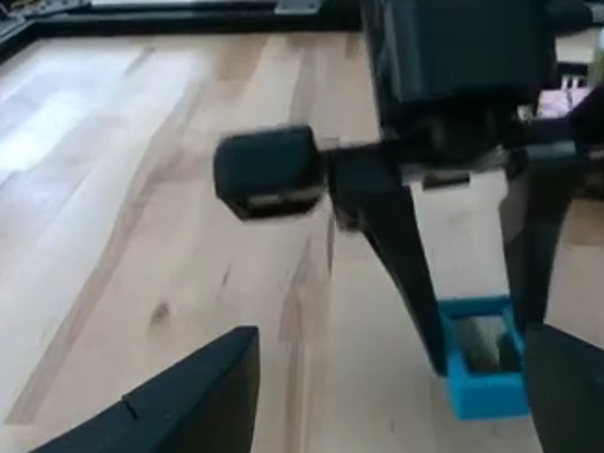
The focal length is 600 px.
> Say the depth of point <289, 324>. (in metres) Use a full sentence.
From the look of it, point <289, 324> is 0.292m from the camera.
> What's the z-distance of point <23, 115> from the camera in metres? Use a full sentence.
Seen from the camera, point <23, 115> lies at a depth of 0.541m.
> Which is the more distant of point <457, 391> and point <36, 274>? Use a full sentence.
Given point <457, 391> and point <36, 274>, the farther one from the lens is point <36, 274>.
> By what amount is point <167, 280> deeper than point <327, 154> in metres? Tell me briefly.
Relative to point <327, 154>, point <167, 280> is further back by 0.102m.
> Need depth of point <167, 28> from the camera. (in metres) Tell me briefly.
The camera sees point <167, 28> at a depth of 0.733m.
